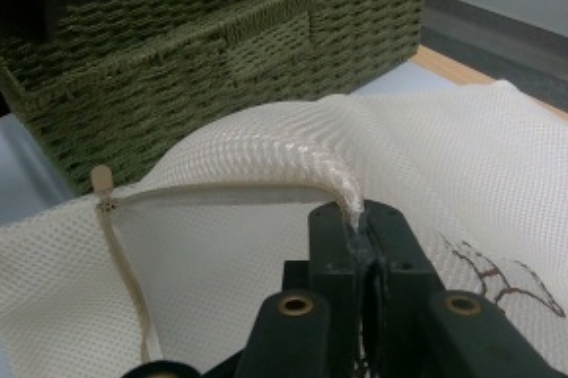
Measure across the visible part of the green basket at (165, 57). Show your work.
Actual size ≈ 35.6 cm
Edge pixels: (6, 100), (417, 41)
Size in pixels = √((417 - 6)² + (100 - 41)²) = 415 px
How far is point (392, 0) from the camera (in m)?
0.390
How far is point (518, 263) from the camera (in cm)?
27.8
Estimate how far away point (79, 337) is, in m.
0.212
